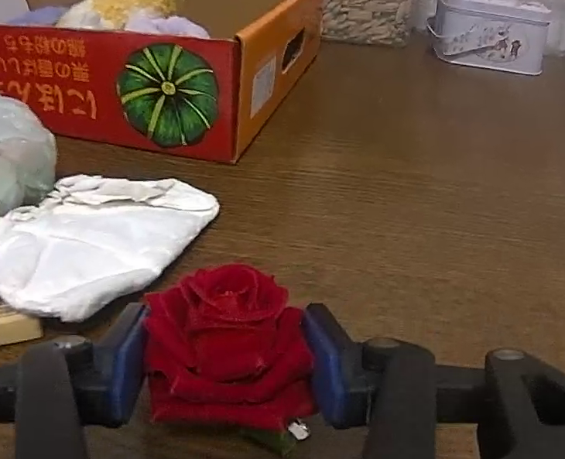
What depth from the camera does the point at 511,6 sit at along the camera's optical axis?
45.3cm

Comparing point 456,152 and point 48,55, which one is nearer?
point 48,55

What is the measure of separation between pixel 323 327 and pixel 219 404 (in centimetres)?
2.9

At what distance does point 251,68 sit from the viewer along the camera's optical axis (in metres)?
0.29

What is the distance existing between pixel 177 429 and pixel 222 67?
0.578ft

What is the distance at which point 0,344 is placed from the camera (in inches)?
7.18

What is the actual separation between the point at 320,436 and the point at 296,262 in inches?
3.46

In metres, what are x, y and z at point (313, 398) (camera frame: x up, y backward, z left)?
(-0.038, -0.125, -0.007)

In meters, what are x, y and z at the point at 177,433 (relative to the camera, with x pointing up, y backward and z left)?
(-0.062, -0.164, 0.030)

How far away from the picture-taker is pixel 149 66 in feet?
0.92

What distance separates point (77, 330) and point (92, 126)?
0.16 meters

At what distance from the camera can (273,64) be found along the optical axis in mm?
335

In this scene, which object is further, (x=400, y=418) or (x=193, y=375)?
(x=193, y=375)

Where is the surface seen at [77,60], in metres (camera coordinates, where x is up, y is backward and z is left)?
(0.091, -0.290, 0.111)

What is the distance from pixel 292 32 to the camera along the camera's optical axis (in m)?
0.36

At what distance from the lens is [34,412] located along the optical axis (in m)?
0.07

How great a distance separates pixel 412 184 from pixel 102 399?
236 mm

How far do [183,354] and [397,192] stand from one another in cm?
19.3

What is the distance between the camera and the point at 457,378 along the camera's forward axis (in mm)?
97

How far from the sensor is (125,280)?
20.0 centimetres

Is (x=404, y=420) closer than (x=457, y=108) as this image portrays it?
Yes

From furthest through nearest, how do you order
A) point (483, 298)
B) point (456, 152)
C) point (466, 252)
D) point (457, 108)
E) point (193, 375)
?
point (457, 108) > point (456, 152) > point (466, 252) > point (483, 298) > point (193, 375)

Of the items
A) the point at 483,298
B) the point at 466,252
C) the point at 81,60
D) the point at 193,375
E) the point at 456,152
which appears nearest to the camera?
the point at 193,375
